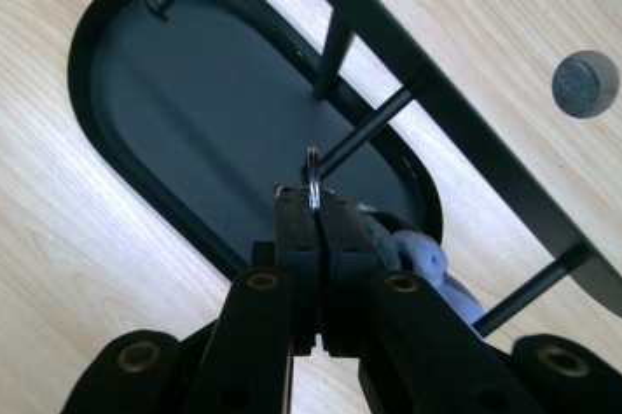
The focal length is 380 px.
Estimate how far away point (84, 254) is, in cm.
29.6
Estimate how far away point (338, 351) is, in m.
0.08
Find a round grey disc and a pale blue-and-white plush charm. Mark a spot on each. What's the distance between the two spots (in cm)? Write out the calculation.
Round grey disc: pixel (584, 82), depth ~ 28.5 cm
Pale blue-and-white plush charm: pixel (420, 254), depth ~ 13.9 cm
Offset across the image ~ 21.1 cm
Depth offset = 28.5 - 13.9 = 14.6 cm
Straight-line distance = sqrt(offset across the image**2 + depth offset**2) = sqrt(21.1**2 + 14.6**2) = 25.7 cm
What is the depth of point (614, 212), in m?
0.29
